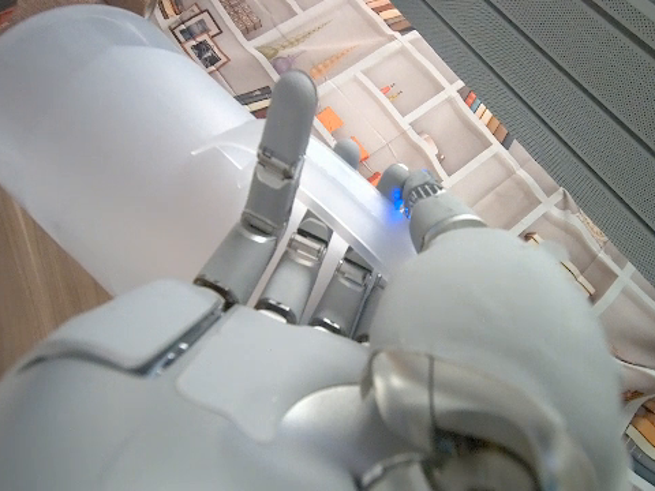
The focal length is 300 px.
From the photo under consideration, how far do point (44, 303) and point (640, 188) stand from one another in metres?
1.693

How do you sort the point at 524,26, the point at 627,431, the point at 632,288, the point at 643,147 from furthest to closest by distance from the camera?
the point at 524,26, the point at 643,147, the point at 632,288, the point at 627,431

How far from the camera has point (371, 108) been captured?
0.709 metres

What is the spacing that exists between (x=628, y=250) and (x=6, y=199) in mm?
1866

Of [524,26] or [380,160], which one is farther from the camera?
[524,26]

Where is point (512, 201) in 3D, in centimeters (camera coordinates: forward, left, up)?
(62.5, -39.8, 8.8)

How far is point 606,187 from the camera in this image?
1.174m

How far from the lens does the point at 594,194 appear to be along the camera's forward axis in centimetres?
122.7

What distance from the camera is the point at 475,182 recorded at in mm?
639

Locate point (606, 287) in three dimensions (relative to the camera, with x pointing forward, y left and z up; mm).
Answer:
(554, -548, -75)

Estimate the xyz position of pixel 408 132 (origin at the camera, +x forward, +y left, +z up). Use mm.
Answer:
(681, -186, 235)

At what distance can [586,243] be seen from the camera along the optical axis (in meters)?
0.579

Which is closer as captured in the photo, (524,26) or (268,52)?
(268,52)

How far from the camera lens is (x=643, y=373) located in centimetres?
48.1

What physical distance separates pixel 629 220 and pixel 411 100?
113.1 centimetres

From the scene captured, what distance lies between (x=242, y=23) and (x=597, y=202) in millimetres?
1482

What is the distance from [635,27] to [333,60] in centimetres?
98.9

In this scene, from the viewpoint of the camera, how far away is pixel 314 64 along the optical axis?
75.1 centimetres

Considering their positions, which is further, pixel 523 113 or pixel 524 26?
pixel 523 113

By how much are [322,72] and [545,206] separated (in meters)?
0.579

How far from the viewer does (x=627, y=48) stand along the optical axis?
94.2cm

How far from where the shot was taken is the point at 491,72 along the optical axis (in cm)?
143.3

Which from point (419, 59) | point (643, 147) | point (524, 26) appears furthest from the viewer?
point (524, 26)
